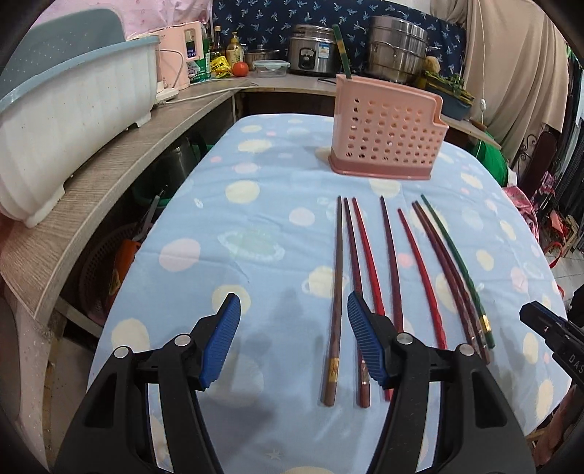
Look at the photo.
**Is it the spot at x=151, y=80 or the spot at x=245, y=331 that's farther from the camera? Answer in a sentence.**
Measured from the camera, the farther of the spot at x=151, y=80 and the spot at x=245, y=331 is the spot at x=151, y=80.

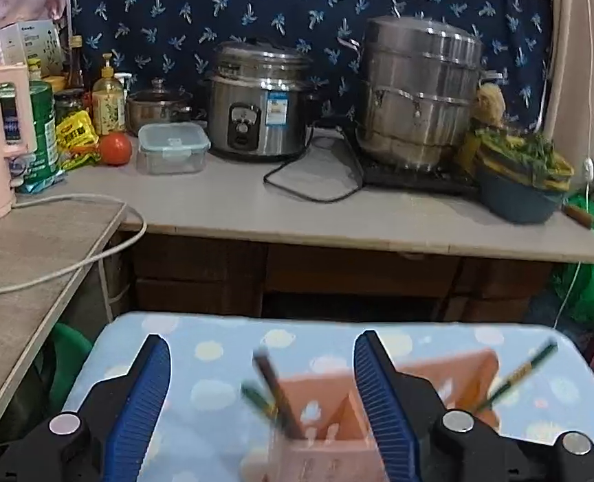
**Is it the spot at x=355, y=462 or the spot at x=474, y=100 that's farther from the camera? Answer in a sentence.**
Measured from the camera, the farther of the spot at x=355, y=462 and the spot at x=474, y=100 is the spot at x=474, y=100.

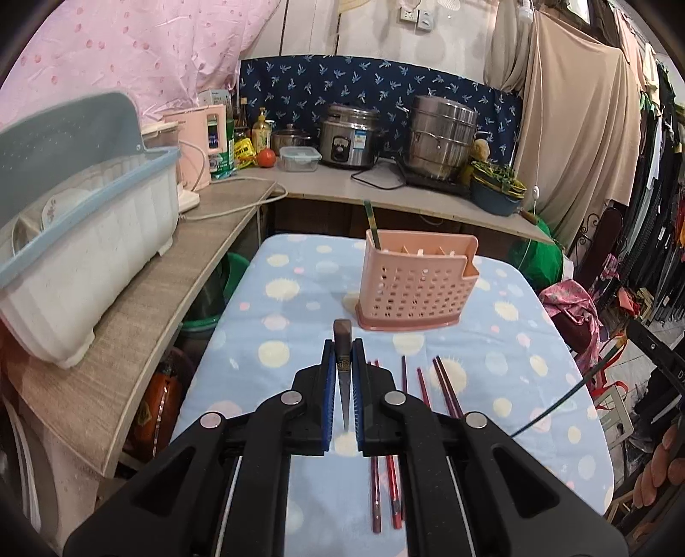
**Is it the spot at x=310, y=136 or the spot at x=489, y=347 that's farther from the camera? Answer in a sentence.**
Measured from the camera, the farther of the spot at x=310, y=136 and the spot at x=489, y=347 is the spot at x=310, y=136.

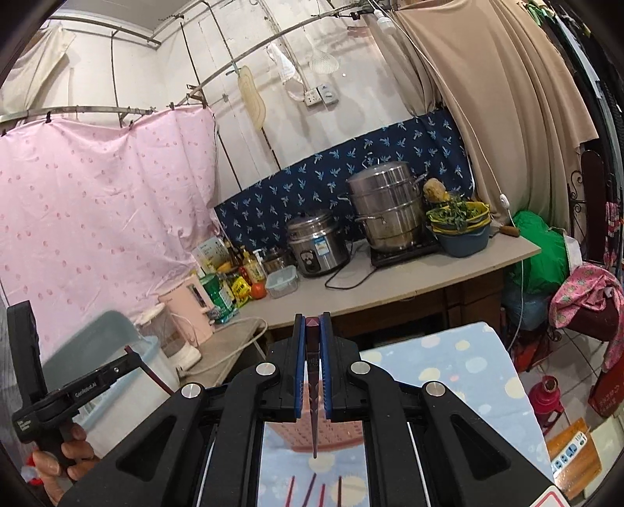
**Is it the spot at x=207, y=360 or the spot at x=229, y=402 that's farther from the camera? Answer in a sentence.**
Measured from the camera, the farther of the spot at x=207, y=360 and the spot at x=229, y=402 is the spot at x=207, y=360.

